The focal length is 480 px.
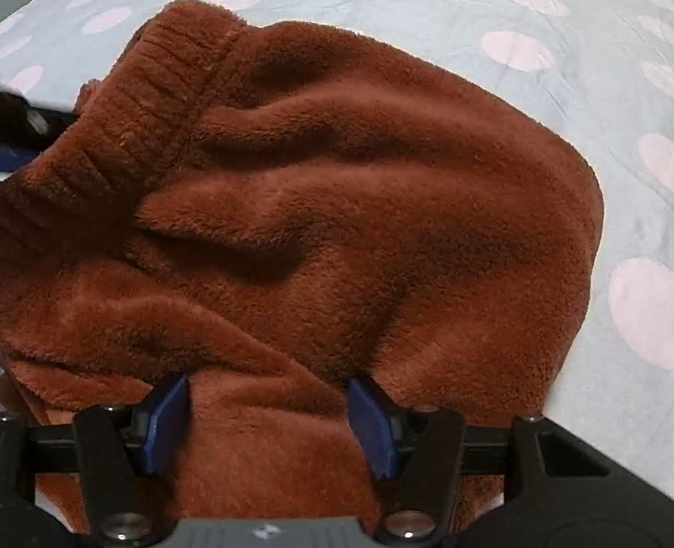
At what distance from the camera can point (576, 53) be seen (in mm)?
397

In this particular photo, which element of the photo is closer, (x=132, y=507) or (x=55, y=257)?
(x=132, y=507)

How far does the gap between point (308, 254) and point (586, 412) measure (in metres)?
0.167

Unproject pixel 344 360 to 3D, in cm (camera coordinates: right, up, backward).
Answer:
(0.3, -2.6, -14.3)

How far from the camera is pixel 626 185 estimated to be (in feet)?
0.965

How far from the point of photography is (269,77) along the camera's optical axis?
0.497ft

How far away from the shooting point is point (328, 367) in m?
0.142

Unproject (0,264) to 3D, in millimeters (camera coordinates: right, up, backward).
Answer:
(-114, 3, -136)

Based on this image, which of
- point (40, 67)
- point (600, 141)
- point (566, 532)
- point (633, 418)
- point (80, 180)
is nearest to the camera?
point (566, 532)

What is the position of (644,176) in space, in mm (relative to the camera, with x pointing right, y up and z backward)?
(229, 69, -298)

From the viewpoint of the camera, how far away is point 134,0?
0.551 metres

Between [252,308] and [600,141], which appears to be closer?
[252,308]

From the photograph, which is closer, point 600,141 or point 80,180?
point 80,180

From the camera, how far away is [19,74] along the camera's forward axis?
469 millimetres

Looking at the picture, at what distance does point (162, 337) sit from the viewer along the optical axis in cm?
13.6

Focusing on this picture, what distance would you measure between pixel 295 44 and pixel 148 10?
0.500m

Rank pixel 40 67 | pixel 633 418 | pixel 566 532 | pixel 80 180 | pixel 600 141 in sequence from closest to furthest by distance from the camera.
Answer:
pixel 566 532
pixel 80 180
pixel 633 418
pixel 600 141
pixel 40 67

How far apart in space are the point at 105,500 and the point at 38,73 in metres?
0.580

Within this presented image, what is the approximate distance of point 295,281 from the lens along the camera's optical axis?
0.145m

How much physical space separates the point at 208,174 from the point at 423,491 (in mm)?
116

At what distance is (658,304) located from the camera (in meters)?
0.241

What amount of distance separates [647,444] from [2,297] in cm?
29.1
